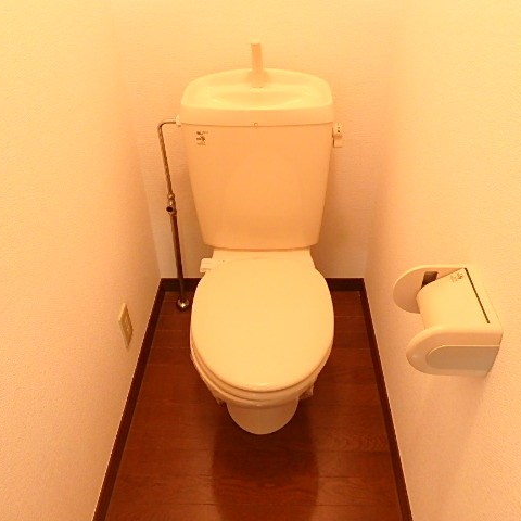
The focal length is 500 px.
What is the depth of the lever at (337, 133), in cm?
133.5
